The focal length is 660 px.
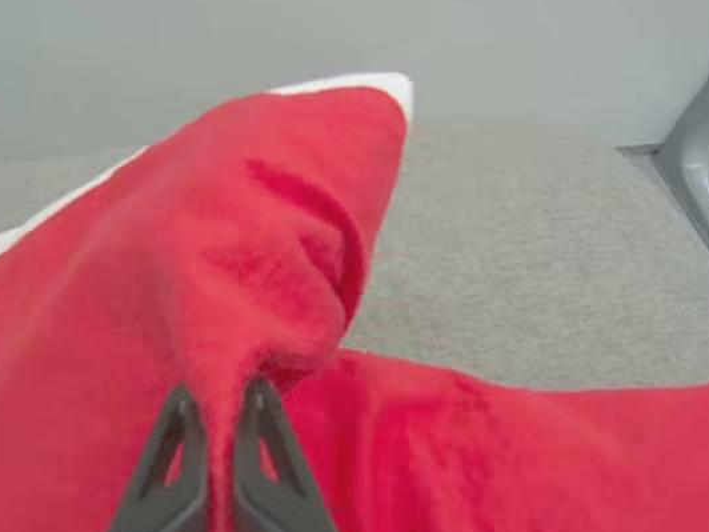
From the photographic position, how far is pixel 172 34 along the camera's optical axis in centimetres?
56.5

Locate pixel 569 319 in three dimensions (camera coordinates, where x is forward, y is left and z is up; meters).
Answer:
(0.298, -0.086, -0.023)

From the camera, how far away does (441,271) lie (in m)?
0.302

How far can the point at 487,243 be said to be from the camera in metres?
0.321

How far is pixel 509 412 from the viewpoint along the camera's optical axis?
0.226 metres

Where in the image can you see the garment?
(209,255)

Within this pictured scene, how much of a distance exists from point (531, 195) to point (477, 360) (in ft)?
0.369

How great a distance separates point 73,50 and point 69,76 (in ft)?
0.089

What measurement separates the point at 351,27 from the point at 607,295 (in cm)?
38.4

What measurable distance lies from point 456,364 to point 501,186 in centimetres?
11.9

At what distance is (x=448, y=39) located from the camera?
62.5cm

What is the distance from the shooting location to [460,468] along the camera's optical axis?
20.9 cm

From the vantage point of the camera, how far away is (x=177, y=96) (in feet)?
2.008

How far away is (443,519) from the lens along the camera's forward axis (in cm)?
19.6

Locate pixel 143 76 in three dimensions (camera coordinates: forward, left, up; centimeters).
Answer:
(58.7, 18.6, 17.0)
